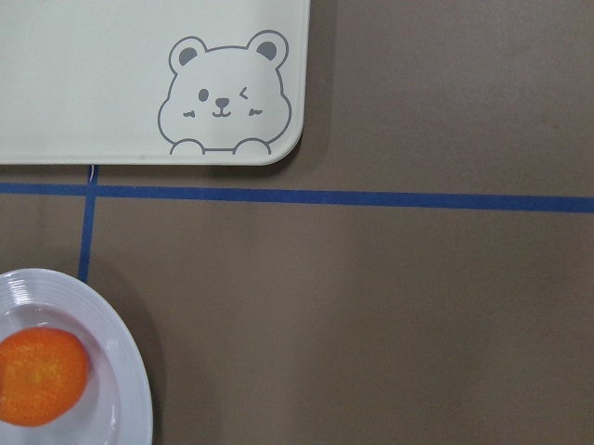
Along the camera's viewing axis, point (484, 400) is 282 millimetres out.
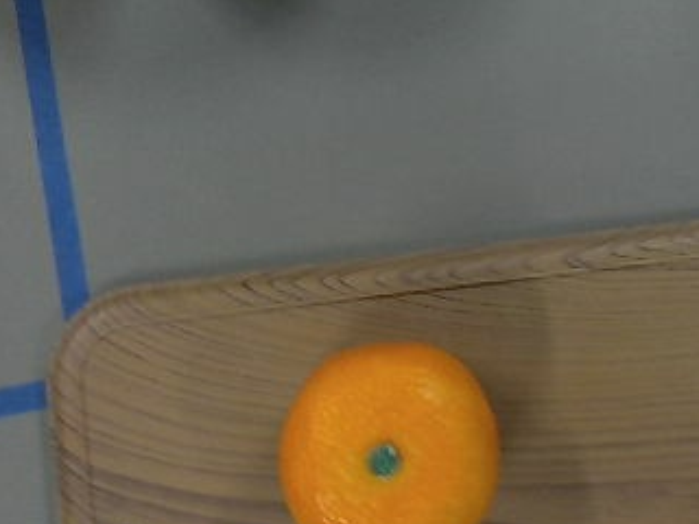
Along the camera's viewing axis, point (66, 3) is 384 millimetres out.
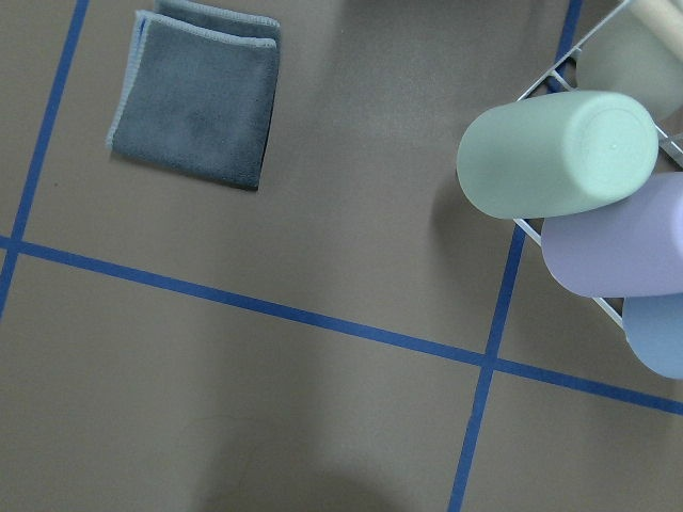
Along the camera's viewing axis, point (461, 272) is 399 millimetres out.
